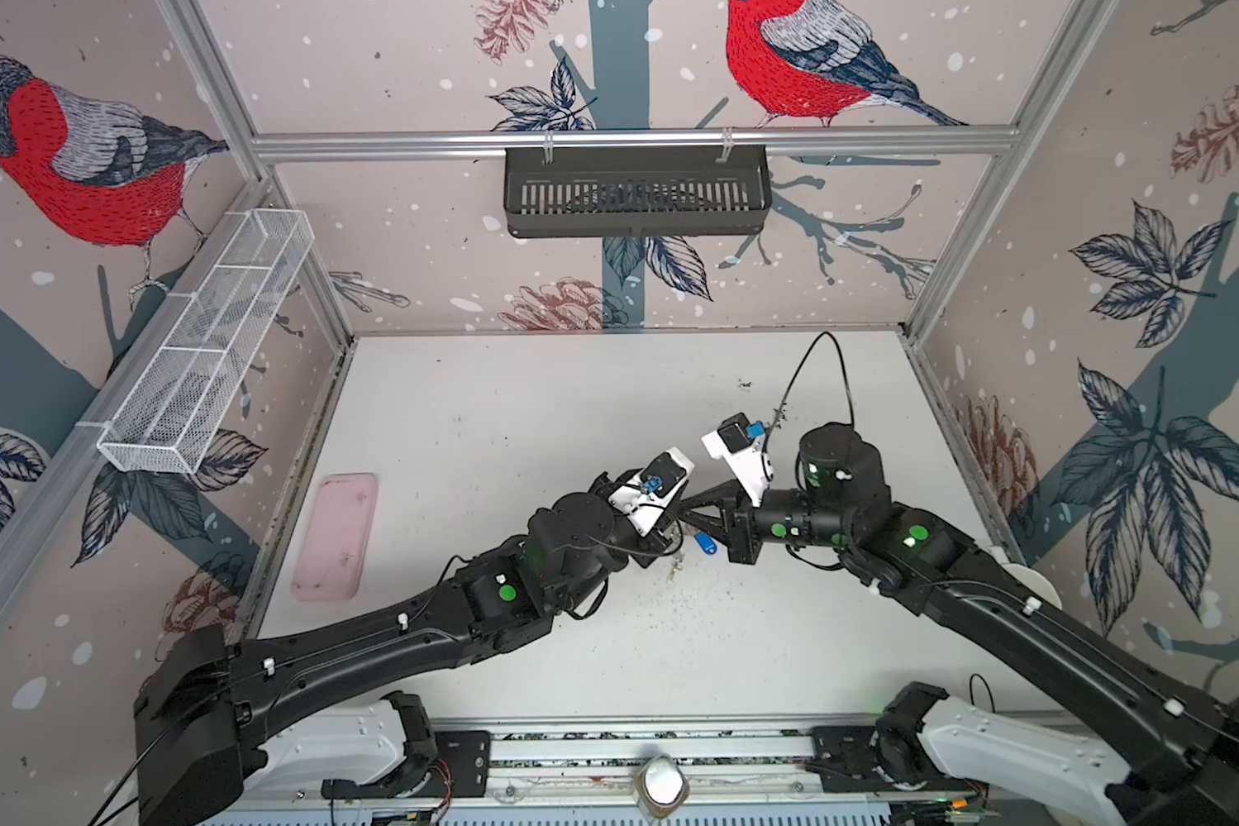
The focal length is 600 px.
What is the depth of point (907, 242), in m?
1.121
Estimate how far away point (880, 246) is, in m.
1.146
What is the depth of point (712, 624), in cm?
86.1
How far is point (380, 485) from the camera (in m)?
1.026
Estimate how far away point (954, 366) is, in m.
1.145
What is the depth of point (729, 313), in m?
1.274
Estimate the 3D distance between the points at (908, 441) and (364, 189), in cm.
106.7
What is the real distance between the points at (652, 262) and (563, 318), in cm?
23.1
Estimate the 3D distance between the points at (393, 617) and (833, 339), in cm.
44.7
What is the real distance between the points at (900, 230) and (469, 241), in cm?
80.4
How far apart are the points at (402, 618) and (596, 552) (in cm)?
16.7
